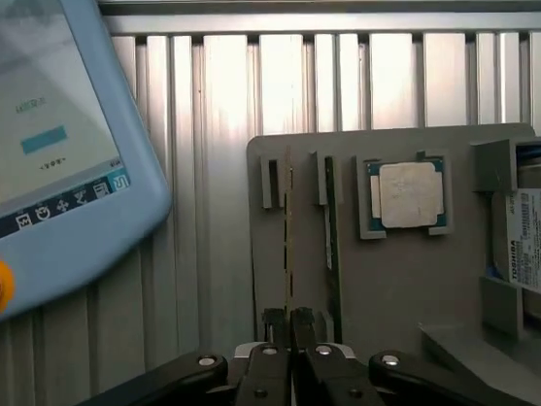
Looking at this photo, what's the depth of the pendant seen at 35,132 in inches? Roughly is fine.
Approx. 9 inches
How far away does pixel 446,124 sit from the point where this was shot in inches? Roughly is fine.
Approx. 11 inches
What's the 3D distance the processor chip seen at 410,195 to the pendant seen at 35,132 in inches? Roughly is fine.
Approx. 10 inches
From where this photo was taken, how far away is pixel 356,90 in inches? Roughly is fine.
Approx. 11 inches
Checking: how far is pixel 55,403 from pixel 356,90 in inches? Roughly is fine.
Approx. 12 inches
what is distance of the processor chip seen at 410,195 to the camera
In inches, please. Roughly is fine.
Approx. 10 inches
Pixel 521,155 and pixel 272,92: distance in inches? Roughly is fine.
Approx. 7 inches
